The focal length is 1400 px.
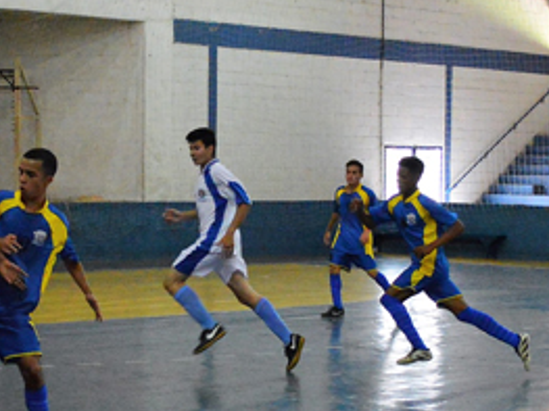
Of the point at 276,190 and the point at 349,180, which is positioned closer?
the point at 349,180

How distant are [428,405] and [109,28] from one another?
19897 mm

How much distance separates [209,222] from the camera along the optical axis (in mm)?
14045

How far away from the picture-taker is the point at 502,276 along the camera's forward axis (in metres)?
26.7

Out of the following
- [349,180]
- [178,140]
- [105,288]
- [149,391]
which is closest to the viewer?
[149,391]

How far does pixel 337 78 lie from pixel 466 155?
507 centimetres

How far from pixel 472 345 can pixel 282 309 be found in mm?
4498

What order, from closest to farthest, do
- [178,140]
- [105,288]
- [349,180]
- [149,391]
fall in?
[149,391], [349,180], [105,288], [178,140]

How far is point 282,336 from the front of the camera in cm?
1314

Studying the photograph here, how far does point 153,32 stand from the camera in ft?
97.0

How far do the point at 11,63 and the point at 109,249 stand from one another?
4906 mm

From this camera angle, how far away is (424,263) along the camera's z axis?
13.6m

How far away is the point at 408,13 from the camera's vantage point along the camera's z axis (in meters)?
35.1

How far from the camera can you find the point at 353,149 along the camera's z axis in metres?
33.8

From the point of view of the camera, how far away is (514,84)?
37.9 m

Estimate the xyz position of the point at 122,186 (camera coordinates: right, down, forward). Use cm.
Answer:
(-327, -40, 2987)

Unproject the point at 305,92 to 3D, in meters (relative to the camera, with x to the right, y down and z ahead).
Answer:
(0.72, -2.62, 32.71)

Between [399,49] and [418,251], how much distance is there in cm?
2173

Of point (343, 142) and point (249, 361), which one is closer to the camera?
point (249, 361)

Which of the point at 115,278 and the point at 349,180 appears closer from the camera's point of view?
the point at 349,180

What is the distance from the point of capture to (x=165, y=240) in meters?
29.7

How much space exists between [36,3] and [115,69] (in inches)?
109

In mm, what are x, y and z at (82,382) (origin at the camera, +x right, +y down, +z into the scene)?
(-1667, 1540, 12022)
